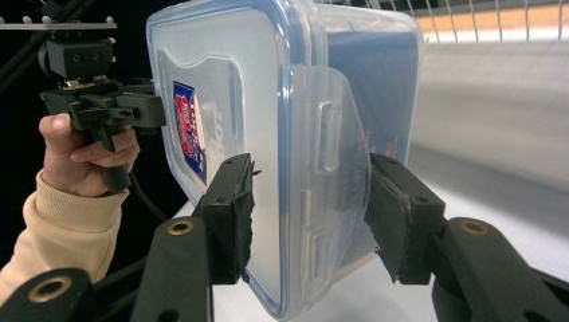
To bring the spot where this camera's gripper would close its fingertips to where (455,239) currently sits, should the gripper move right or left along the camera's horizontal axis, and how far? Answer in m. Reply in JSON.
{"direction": "right", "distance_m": 0.028}

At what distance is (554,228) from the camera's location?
8.57 inches

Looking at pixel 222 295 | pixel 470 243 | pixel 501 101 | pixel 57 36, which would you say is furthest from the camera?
pixel 222 295

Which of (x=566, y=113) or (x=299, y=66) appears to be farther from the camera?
(x=566, y=113)

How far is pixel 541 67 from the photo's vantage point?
0.282 m

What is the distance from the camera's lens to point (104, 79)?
0.901 ft

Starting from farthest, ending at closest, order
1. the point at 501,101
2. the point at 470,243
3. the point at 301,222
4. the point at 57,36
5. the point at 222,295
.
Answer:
the point at 222,295, the point at 501,101, the point at 57,36, the point at 301,222, the point at 470,243

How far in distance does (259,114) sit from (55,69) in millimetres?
247

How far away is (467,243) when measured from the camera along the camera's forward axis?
6.1cm

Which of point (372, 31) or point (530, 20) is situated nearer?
point (372, 31)

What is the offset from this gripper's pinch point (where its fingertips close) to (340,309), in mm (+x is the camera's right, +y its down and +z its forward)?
(45, 135, 164)

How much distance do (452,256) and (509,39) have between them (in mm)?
371

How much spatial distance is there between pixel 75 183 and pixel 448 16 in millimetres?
482

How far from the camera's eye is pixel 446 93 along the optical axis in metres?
0.332

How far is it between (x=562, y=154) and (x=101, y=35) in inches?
15.93

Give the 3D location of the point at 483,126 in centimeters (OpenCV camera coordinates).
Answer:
(19.5, -3.3, 28.3)

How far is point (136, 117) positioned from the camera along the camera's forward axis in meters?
0.221

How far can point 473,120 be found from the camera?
0.964ft

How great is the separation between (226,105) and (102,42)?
20.4 centimetres

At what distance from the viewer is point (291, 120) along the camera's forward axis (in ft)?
0.256

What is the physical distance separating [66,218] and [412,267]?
34.8 cm

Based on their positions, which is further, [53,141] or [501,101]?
[501,101]

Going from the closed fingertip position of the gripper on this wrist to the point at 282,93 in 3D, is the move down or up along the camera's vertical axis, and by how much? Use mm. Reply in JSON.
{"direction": "up", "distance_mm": 24}

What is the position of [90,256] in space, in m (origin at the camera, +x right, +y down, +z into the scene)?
(-0.218, 0.109, 0.326)

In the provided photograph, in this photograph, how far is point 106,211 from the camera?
0.320m

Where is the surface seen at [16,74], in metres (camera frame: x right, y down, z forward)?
(-0.791, -0.255, 0.859)

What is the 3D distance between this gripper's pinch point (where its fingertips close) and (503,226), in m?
0.217
